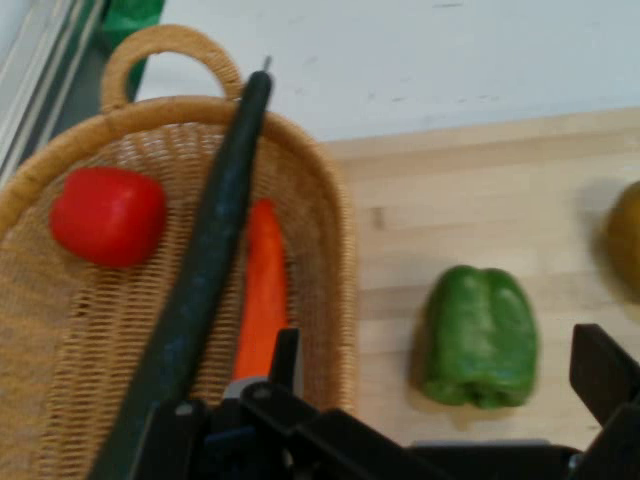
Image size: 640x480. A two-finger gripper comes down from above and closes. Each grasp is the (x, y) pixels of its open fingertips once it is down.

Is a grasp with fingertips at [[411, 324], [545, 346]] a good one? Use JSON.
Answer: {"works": true}

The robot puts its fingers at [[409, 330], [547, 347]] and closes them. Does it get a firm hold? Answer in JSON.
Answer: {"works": true}

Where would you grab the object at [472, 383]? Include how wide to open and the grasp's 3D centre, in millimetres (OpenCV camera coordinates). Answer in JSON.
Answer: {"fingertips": [[407, 334], [550, 341]], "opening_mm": 87, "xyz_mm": [99, 62, 382]}

